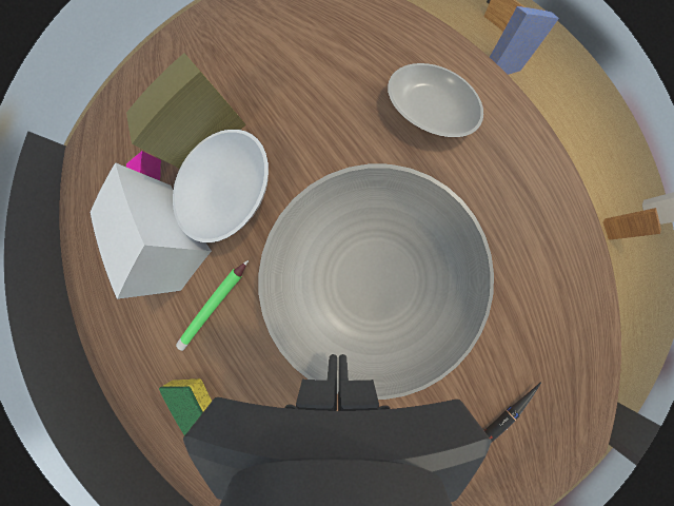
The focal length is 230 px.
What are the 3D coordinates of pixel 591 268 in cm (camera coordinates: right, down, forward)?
(31.4, 1.9, 15.5)

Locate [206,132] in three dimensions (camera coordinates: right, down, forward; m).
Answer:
(-0.124, -0.115, 0.173)

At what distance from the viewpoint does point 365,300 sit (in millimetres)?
179

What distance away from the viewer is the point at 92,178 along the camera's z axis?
0.240 meters

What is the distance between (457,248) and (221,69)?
35.5 cm

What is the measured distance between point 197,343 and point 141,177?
7.07 inches

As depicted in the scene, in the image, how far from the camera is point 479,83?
0.585 ft

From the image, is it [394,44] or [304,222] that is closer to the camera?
[304,222]

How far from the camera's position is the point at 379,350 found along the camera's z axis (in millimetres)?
167

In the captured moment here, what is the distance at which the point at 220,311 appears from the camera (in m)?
0.196

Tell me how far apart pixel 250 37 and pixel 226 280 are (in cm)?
34.5

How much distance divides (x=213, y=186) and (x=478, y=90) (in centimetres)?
30.9

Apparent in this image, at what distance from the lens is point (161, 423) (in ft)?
0.664

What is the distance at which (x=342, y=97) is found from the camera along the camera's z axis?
193mm

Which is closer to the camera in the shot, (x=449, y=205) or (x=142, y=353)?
(x=449, y=205)

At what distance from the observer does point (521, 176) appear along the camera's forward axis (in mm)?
171

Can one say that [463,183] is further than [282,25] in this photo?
No
